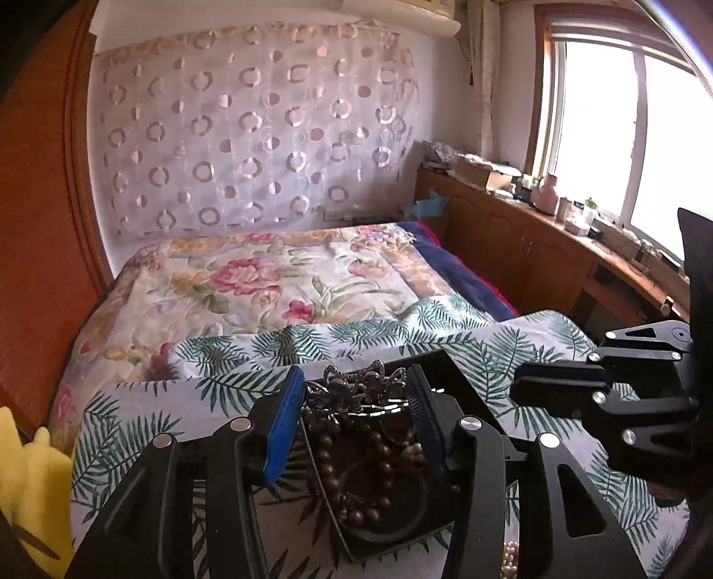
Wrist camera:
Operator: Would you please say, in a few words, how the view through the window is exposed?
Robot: Overexposed, almost pure white
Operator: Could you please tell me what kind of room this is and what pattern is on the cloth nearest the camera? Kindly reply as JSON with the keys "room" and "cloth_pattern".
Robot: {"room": "bedroom", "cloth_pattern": "green leaves on white"}
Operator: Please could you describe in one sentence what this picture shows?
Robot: Black gripper jaws, one with a blue pad, are positioned around a dark ornate hair accessory above a black box holding brown beads, with a bed and a bright window in the background.
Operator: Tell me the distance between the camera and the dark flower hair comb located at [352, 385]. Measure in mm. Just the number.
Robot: 201
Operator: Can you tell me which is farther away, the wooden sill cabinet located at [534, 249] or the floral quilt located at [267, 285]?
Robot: wooden sill cabinet
